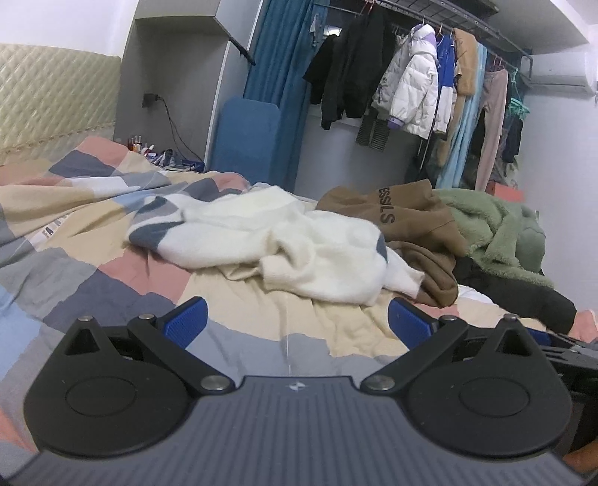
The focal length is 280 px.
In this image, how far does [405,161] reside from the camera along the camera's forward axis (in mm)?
2351

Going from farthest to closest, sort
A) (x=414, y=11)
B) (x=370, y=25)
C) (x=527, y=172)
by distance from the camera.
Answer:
1. (x=527, y=172)
2. (x=414, y=11)
3. (x=370, y=25)

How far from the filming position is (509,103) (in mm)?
1355

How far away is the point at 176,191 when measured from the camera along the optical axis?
2.438ft

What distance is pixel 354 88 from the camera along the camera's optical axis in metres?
1.38

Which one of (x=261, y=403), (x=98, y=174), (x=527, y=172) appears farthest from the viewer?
(x=527, y=172)

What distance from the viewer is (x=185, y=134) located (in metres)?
1.57

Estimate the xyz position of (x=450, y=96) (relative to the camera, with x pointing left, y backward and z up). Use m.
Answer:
(-0.883, -1.309, 0.811)

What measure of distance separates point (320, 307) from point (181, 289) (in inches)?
9.37

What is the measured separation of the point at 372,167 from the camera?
248.6 centimetres

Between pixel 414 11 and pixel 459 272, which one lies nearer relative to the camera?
pixel 459 272

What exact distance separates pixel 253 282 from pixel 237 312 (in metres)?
0.09

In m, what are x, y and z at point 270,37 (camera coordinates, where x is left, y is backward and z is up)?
(0.254, -2.020, 1.748)

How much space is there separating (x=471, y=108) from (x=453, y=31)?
57.9cm

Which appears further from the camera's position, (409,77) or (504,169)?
(504,169)

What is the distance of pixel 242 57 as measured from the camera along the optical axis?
1727 mm

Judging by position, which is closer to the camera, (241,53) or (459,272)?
(459,272)

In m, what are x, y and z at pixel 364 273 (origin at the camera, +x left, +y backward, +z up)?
(-0.121, -0.508, -0.071)

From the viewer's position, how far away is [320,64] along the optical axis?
1.79 m

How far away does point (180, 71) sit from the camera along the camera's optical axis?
1.40 m

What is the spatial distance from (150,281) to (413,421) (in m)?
0.47

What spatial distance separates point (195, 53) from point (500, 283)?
187.6 centimetres

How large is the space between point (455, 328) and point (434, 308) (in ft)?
1.71
